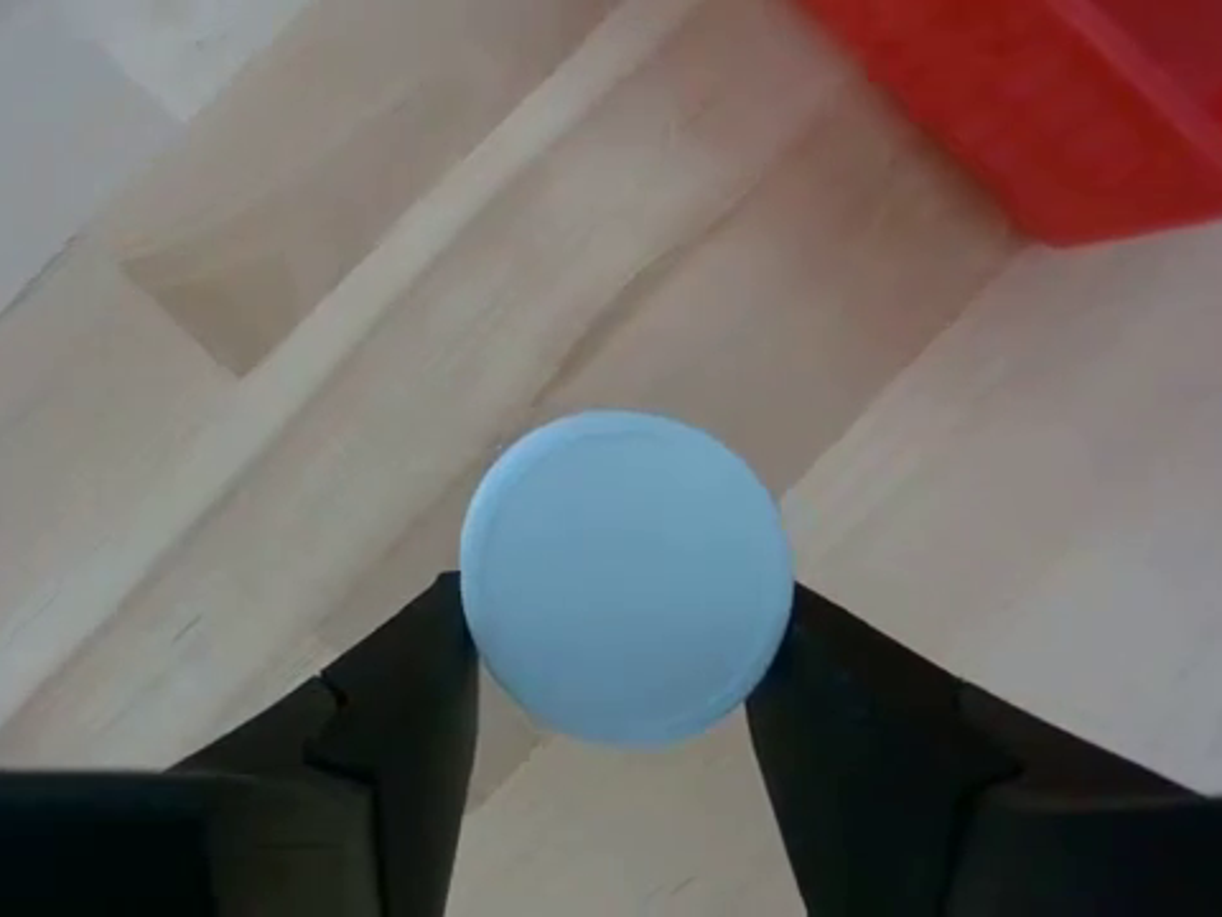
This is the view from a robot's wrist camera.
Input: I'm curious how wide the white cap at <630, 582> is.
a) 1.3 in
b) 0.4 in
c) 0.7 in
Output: a
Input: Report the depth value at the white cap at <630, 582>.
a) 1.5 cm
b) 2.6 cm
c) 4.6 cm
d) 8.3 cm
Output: d
